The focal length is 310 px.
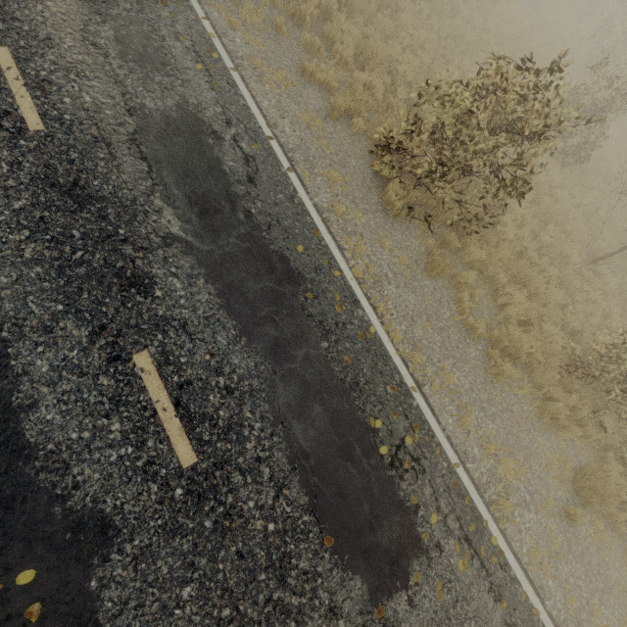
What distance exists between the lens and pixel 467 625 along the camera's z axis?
14.6 feet

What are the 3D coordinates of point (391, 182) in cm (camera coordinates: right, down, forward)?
(170, -286, 686)

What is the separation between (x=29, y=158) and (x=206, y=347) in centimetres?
344

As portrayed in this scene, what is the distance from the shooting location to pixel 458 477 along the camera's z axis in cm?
530

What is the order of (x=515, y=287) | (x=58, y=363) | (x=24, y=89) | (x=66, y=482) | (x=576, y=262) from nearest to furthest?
(x=66, y=482), (x=58, y=363), (x=24, y=89), (x=515, y=287), (x=576, y=262)

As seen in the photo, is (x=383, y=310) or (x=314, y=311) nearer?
(x=314, y=311)

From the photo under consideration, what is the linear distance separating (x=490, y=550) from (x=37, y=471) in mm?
6379

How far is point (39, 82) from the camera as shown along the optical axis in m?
4.59

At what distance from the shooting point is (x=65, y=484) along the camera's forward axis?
128 inches

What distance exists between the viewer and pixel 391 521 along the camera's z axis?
178 inches

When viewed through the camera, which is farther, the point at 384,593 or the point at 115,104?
the point at 115,104

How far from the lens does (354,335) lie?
5398 millimetres

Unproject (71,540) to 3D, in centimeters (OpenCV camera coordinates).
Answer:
(-243, 227, 314)

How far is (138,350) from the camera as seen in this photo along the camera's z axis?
3930mm

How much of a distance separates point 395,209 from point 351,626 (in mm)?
6759

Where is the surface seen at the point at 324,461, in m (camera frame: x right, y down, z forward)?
(0.16, 2.08, 4.40)

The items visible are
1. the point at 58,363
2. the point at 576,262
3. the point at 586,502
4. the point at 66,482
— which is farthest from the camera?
the point at 576,262

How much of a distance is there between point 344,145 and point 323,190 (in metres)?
1.64

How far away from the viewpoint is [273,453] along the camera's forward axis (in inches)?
164

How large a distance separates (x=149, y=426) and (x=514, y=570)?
20.2 ft

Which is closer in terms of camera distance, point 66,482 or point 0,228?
point 66,482

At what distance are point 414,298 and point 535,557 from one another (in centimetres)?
499

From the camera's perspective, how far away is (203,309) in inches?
175
